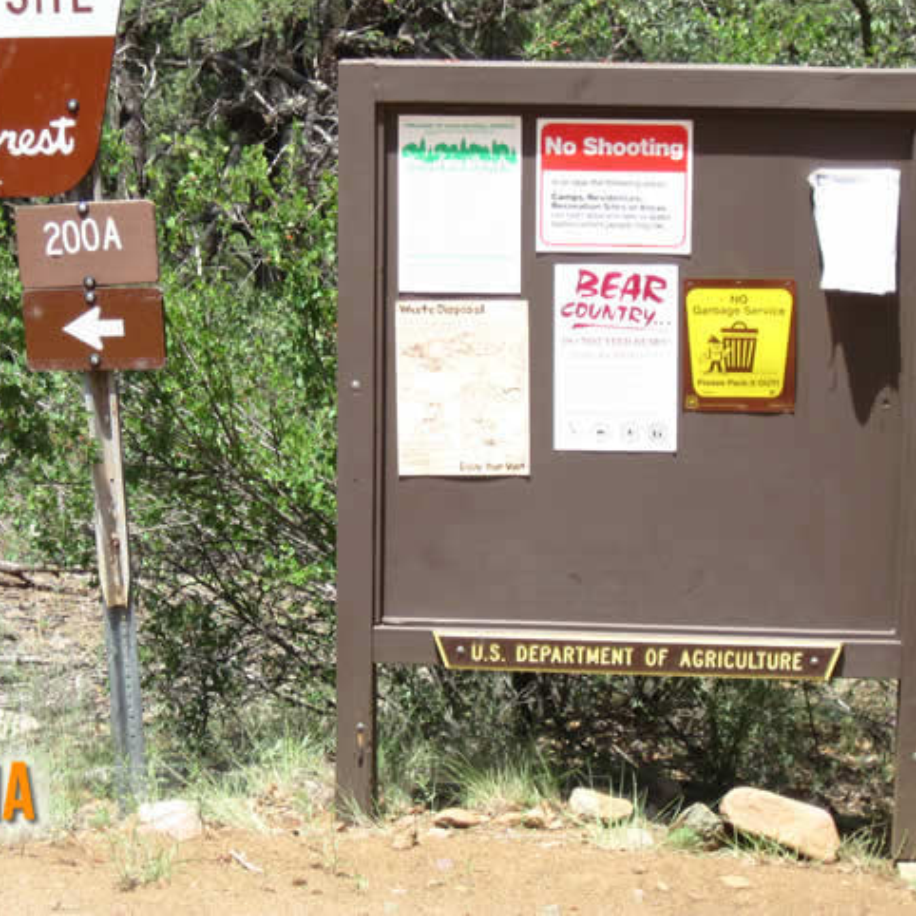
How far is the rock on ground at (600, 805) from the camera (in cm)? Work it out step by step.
Opposite edges: (567, 798), (631, 818)
True size ~ 19.4 cm
Apparent size = sqrt((631 - 567)**2 + (818 - 798)**2) = 67 px
Focal length ~ 1650 px
Distance from the camera = focal length * true size / apparent size = 1650 * 19.4 / 67 = 477.8 cm
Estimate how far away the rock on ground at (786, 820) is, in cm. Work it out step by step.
Opposite edges: (719, 801), (840, 841)
True size ~ 35.7 cm
Apparent size = sqrt((840 - 719)**2 + (841 - 801)**2) = 127 px
Distance from the camera = focal length * true size / apparent size = 1650 * 35.7 / 127 = 463.8 cm
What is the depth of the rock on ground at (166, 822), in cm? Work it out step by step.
Opposite edges: (138, 819), (201, 819)
True size ~ 18.0 cm
Apparent size = 201 - 138 = 63 px
Distance from the camera = focal length * true size / apparent size = 1650 * 18.0 / 63 = 471.4 cm
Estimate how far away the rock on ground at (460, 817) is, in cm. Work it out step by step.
Opposite edges: (432, 819), (488, 819)
True size ~ 16.2 cm
Apparent size = 488 - 432 = 56 px
Distance from the camera = focal length * true size / apparent size = 1650 * 16.2 / 56 = 477.3 cm
